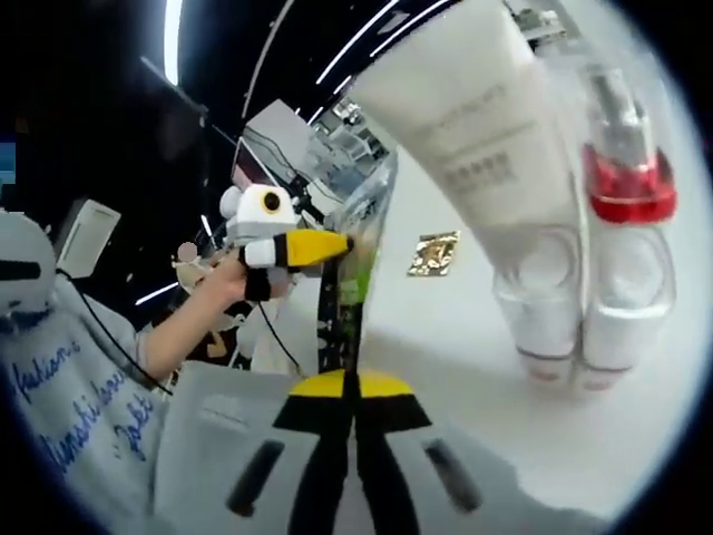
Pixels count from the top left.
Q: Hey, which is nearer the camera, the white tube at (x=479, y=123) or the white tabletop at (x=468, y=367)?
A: white tube
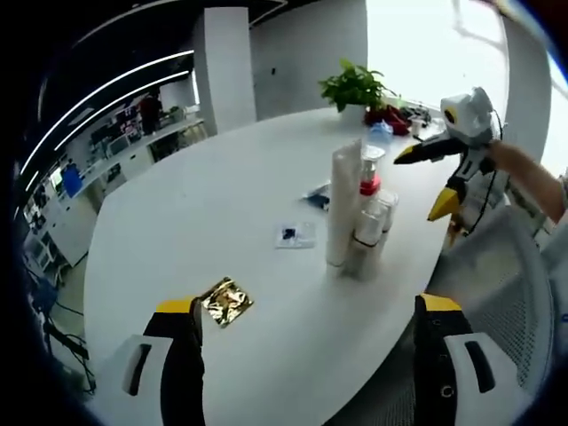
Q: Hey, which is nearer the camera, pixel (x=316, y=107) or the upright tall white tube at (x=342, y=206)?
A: upright tall white tube at (x=342, y=206)
